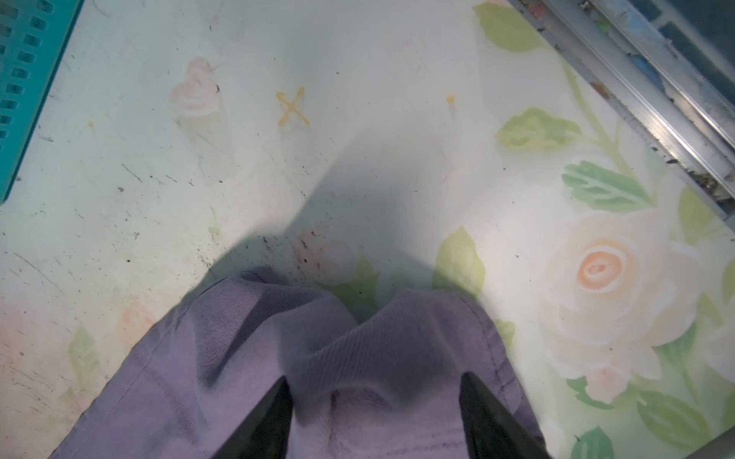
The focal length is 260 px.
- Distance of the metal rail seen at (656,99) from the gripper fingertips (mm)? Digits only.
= 245
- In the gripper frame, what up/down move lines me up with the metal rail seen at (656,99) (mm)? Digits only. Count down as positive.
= -87
